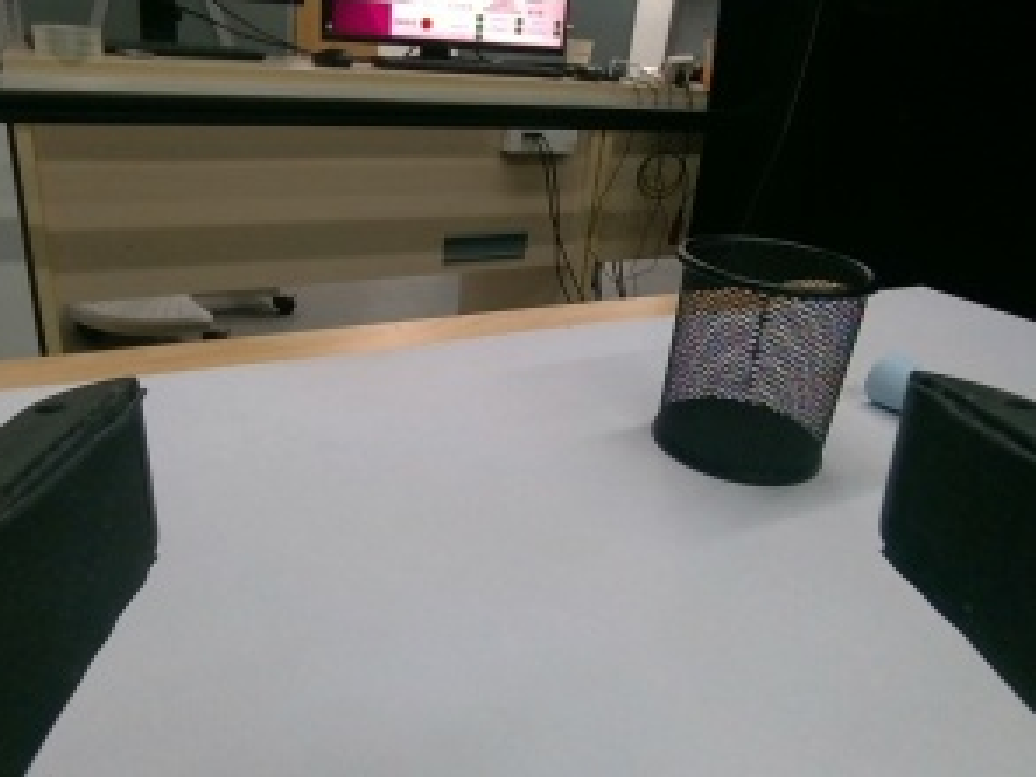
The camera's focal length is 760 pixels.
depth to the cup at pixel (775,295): 32.0 centimetres
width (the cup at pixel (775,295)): 7.5 centimetres
